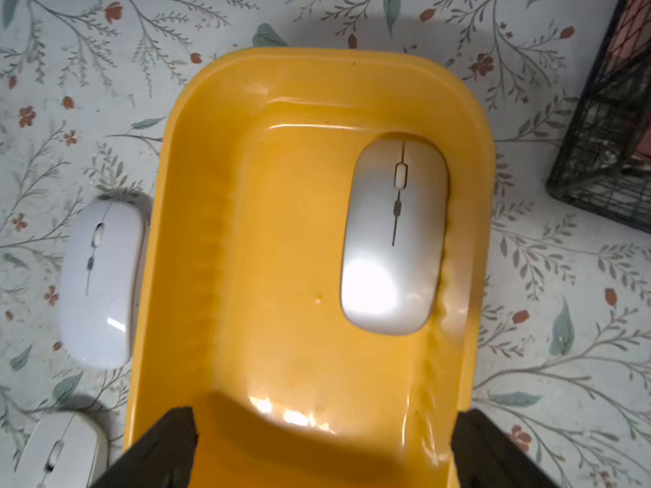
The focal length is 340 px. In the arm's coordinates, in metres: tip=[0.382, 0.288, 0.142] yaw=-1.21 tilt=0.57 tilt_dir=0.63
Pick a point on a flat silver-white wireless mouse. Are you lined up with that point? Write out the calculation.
Flat silver-white wireless mouse: at (395, 234)
Going straight down, the gripper lands at: (362, 332)
Gap right in the image ≈ 0.021 m
Gap up in the image ≈ 0.057 m
Image right, in the arm's axes = (cos(yaw), sin(yaw)) = (cos(-1.21), sin(-1.21)) = (0.353, -0.936)
Image up, in the arm's axes = (-sin(yaw), cos(yaw)) = (0.936, 0.353)
Move = gap right × image right + gap up × image up = 0.021 × (0.353, -0.936) + 0.057 × (0.936, 0.353) = (0.061, 0.000) m
Target = tip + move = (0.382, 0.288) + (0.061, 0.000) = (0.443, 0.288) m
Length of the move = √(0.061² + 0.000²) = 0.061 m
Lined up (within 0.02 m)? 0.061 ≥ 0.02, so no
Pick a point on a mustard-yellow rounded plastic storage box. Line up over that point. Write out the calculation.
Mustard-yellow rounded plastic storage box: at (181, 260)
Going straight down, the gripper lands at: (362, 332)
Gap right in the image ≈ -0.099 m
Gap up in the image ≈ 0.043 m
Image right, in the arm's axes = (cos(yaw), sin(yaw)) = (cos(-1.21), sin(-1.21)) = (0.353, -0.936)
Image up, in the arm's axes = (-sin(yaw), cos(yaw)) = (0.936, 0.353)
Move = gap right × image right + gap up × image up = -0.099 × (0.353, -0.936) + 0.043 × (0.936, 0.353) = (0.005, 0.108) m
Target = tip + move = (0.382, 0.288) + (0.005, 0.108) = (0.387, 0.396) m
Length of the move = √(0.005² + 0.108²) = 0.108 m
Lined up before moving (within 0.02 m)? 0.108 ≥ 0.02, so no
